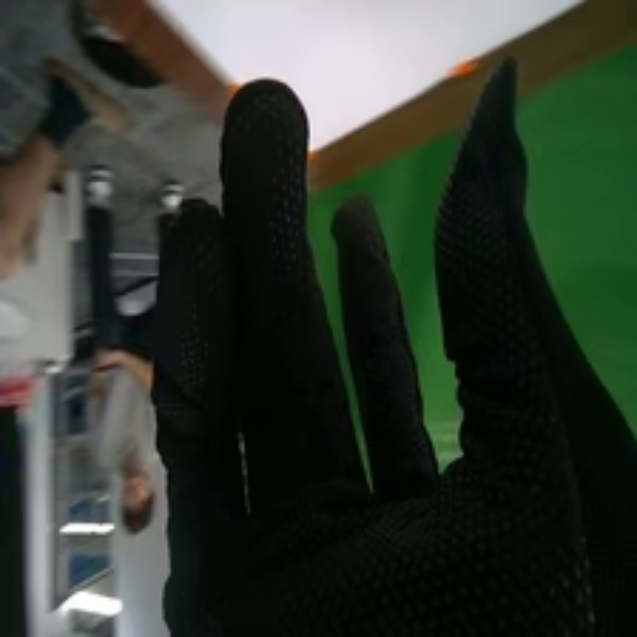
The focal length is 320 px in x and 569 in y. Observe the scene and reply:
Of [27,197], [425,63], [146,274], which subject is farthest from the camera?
[146,274]

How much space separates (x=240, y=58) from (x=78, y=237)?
2.007 metres

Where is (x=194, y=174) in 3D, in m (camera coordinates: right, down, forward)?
(-0.741, -0.465, 1.870)

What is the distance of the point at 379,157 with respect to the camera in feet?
1.167

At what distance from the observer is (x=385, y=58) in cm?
25.2

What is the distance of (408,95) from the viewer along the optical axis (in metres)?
0.288

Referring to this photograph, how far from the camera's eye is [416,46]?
248 millimetres

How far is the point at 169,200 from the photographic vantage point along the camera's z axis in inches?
79.81

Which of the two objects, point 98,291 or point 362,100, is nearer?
point 362,100

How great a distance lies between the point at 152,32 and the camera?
0.677ft

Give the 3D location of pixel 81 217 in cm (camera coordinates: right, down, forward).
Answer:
(-132.9, -30.8, 175.9)

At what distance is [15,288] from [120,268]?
904mm

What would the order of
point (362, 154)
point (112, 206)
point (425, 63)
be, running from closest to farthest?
point (425, 63)
point (362, 154)
point (112, 206)

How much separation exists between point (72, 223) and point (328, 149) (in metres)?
1.962

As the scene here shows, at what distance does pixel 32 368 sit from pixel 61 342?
0.448 feet

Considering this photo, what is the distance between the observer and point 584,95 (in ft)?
1.023

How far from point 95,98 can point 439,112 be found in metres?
1.469

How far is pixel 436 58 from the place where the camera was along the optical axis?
26.0 centimetres

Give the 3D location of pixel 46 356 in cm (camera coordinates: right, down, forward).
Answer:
(-147.5, 12.2, 170.9)

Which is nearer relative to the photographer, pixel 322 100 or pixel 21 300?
pixel 322 100

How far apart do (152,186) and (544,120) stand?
202.7cm

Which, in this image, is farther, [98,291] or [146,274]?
[146,274]

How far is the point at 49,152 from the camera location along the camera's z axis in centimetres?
122.3
